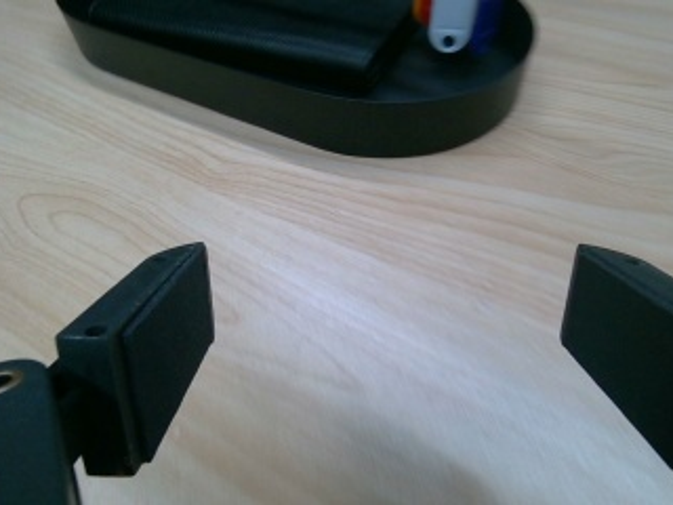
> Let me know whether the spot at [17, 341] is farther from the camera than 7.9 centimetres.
yes
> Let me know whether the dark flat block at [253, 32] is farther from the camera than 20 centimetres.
yes
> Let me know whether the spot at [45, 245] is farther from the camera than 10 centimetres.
yes
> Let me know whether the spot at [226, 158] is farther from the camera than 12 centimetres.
yes
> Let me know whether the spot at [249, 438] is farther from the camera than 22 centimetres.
no
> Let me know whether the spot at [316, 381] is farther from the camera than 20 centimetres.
no
